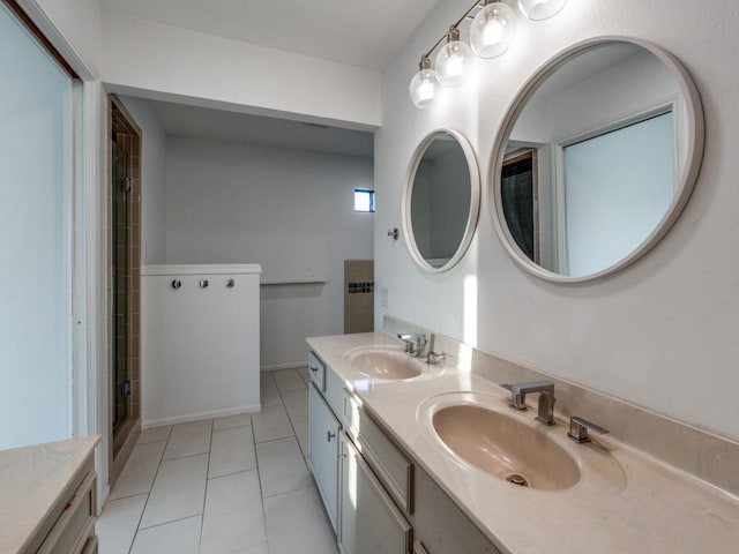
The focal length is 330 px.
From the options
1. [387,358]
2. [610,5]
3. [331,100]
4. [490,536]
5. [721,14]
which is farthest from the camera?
[331,100]

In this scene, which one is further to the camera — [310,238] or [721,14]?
[310,238]

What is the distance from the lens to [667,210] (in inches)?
29.3

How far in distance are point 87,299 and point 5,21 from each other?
114cm

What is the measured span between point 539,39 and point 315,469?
7.00 ft

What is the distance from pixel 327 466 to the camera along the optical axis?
1549 mm

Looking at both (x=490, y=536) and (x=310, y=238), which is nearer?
(x=490, y=536)

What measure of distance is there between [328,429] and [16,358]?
1385mm

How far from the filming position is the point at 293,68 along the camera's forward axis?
6.67 ft

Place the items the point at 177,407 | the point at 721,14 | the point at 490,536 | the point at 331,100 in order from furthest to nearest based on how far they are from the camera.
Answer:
the point at 177,407 → the point at 331,100 → the point at 721,14 → the point at 490,536

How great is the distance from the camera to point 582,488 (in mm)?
659

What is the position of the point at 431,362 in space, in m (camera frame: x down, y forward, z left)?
(0.40, 1.50, -0.29)

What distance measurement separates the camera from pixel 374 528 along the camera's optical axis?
102cm

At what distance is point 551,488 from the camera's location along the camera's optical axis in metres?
0.84

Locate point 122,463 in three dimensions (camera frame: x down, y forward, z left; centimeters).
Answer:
(116, 202, 153)

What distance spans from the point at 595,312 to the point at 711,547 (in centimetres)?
52

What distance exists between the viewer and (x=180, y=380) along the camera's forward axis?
2604mm

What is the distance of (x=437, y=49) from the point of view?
160 centimetres

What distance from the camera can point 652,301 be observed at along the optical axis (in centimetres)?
78

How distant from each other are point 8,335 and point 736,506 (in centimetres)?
232

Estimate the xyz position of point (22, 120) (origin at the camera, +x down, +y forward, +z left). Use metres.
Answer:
(-0.67, 1.39, 1.48)

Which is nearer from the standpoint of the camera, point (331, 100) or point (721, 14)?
point (721, 14)

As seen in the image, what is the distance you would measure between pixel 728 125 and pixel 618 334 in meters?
0.50
